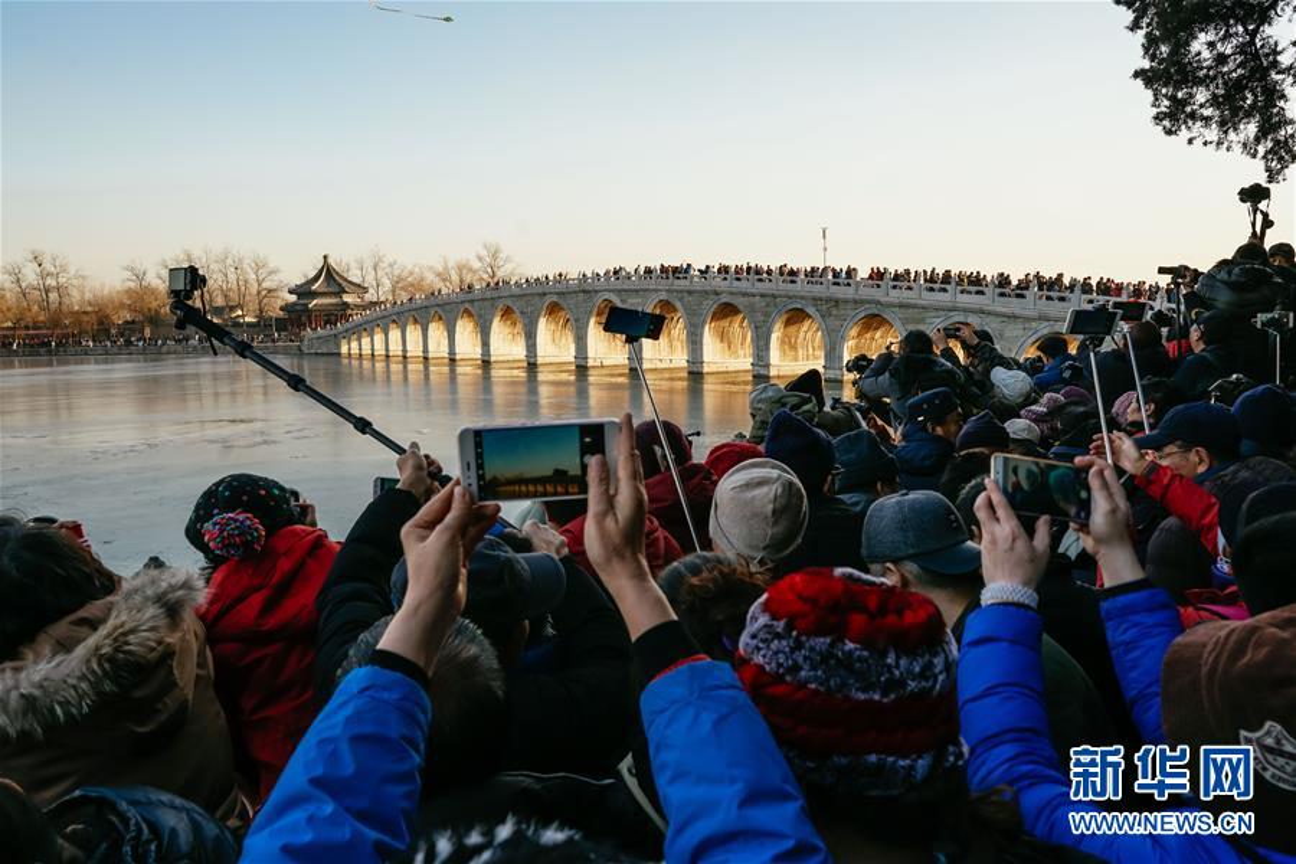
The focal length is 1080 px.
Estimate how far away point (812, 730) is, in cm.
101.5
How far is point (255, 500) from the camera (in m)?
1.93
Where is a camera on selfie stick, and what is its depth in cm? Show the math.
Pixel: (213, 331)
Opposite edges: (167, 285), (447, 481)
Span in the image = √((447 − 167)² + (481 − 285)²) = 342 px
Physical span ≈ 73.8 cm
Depth = focal length × physical span / span in the image = 1080 × 73.8 / 342 = 233.1 cm
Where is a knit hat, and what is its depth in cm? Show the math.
Pixel: (854, 683)
Opposite edges: (776, 582), (932, 781)
Span in the image = √((932 − 776)² + (781 − 582)²) = 253 px
Physical span ≈ 23.9 cm
Depth = focal length × physical span / span in the image = 1080 × 23.9 / 253 = 102.0 cm
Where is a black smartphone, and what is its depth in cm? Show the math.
Pixel: (1043, 487)
Opposite edges: (991, 468), (1089, 504)
Span in the image = √((1089 − 991)² + (504 − 468)²) = 104 px
Physical span ≈ 13.9 cm
Depth = focal length × physical span / span in the image = 1080 × 13.9 / 104 = 144.3 cm
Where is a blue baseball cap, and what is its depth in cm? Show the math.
Pixel: (919, 533)
Opposite edges: (864, 517), (979, 552)
Span in the image = √((979 − 864)² + (552 − 517)²) = 120 px
Physical span ≈ 17.7 cm
Depth = focal length × physical span / span in the image = 1080 × 17.7 / 120 = 159.3 cm
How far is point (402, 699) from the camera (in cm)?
103.5
